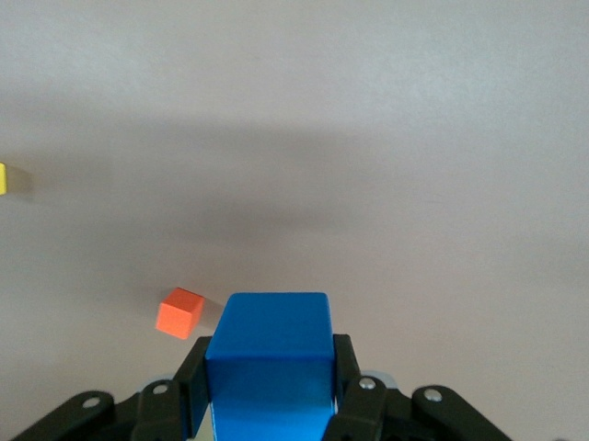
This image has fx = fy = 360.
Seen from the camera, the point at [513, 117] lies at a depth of 41.4 centimetres.
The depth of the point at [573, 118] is 40.5 centimetres.
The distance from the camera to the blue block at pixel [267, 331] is 14.4 centimetres.
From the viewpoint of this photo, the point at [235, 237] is 52.0 centimetres away.
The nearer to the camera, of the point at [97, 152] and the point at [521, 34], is the point at [521, 34].
